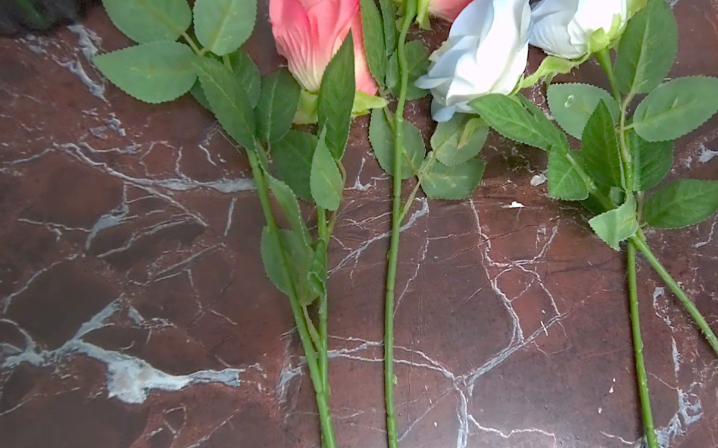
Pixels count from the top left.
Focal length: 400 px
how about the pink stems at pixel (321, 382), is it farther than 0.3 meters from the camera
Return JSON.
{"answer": false}
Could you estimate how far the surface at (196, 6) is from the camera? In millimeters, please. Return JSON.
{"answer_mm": 250}
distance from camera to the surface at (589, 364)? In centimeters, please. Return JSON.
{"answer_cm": 25.4}
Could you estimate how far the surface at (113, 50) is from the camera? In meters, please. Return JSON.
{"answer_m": 0.257}
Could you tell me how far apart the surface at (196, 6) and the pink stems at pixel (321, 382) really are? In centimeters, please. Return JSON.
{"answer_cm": 21.7}
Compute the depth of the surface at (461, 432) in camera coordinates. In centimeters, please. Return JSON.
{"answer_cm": 23.2}
